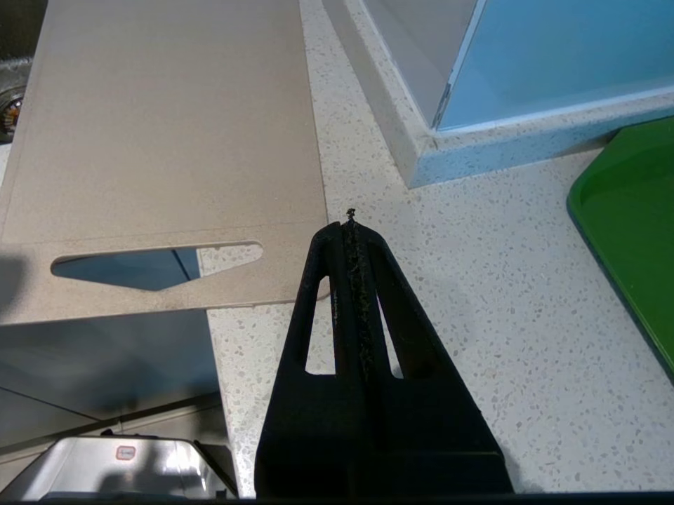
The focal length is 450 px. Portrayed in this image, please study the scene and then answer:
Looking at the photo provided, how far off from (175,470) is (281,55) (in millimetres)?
707

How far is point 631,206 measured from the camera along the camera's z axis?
1.188 feet

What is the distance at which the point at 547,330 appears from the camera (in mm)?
312

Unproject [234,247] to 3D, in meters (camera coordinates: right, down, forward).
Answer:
(-0.075, -0.003, 0.327)

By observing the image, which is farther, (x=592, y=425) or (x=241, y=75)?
(x=241, y=75)

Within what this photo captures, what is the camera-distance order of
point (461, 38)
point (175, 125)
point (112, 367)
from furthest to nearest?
point (112, 367) > point (175, 125) > point (461, 38)

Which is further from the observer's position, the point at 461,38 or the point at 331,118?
the point at 331,118

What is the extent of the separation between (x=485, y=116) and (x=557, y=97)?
5.4 cm

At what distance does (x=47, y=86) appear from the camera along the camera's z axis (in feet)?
1.26

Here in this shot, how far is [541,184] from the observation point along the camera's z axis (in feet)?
1.19

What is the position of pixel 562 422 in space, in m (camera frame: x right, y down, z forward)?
(0.136, 0.103, 0.287)

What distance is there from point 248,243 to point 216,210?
37 mm

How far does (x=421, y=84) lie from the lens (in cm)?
32.0

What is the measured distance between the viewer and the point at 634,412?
0.29 meters

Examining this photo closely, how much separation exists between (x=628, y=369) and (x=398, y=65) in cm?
25.9

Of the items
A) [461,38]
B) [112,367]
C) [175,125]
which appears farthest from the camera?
[112,367]

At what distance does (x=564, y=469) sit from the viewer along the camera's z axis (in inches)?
10.80

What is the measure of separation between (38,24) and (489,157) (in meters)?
0.67

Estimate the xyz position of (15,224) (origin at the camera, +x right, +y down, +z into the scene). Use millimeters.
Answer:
(-240, -21, 322)

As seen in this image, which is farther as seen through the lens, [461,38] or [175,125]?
[175,125]

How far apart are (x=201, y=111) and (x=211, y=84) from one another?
0.104ft

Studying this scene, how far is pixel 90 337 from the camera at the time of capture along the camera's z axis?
1.758 feet

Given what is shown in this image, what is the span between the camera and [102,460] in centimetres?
77.7
